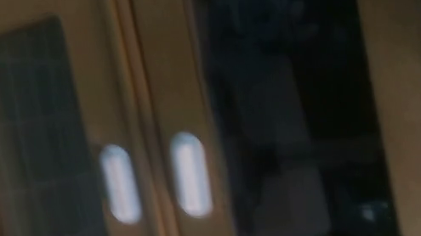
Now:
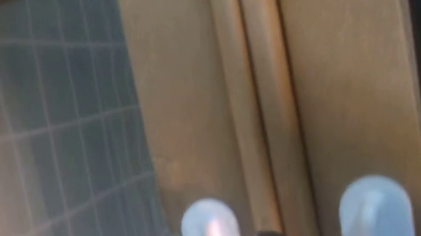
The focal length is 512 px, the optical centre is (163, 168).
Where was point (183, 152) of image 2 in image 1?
[103, 118]
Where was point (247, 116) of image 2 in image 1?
[135, 99]
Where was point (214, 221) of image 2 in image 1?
[118, 154]
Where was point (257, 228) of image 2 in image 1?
[139, 157]
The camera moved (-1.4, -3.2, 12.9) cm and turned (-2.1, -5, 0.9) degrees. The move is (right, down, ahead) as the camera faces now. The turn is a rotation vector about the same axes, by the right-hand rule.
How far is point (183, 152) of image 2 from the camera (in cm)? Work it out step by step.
In image 1: (103, 118)
Lens distortion: small
Corrected for the turn = (103, 118) rotated by (2.1, 5, -0.9) degrees = (147, 100)
Parallax in y = 100 − 152 = -52 px
Pixels from centre = 100 − 168 = -68 px
Depth = (focal length × move down − pixels from centre × move ahead) / parallax = (512 × (-3.2) − (-68) × 12.9) / (-52) = (-1638.4 − (-877.2)) / (-52) = -761.2 / (-52) = 14.6 cm
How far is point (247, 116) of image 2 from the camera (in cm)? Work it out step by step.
In image 1: (135, 99)
Lens distortion: small
Corrected for the turn = (135, 99) rotated by (2.1, 5, -0.9) degrees = (178, 80)
Parallax in x = 178 − 247 = -69 px
Pixels from centre = 178 − 163 = 15 px
Depth = (focal length × move right − pixels from centre × move ahead) / parallax = (512 × (-1.4) − 15 × 12.9) / (-69) = (-716.8 − 193.5) / (-69) = -910.3 / (-69) = 13.2 cm
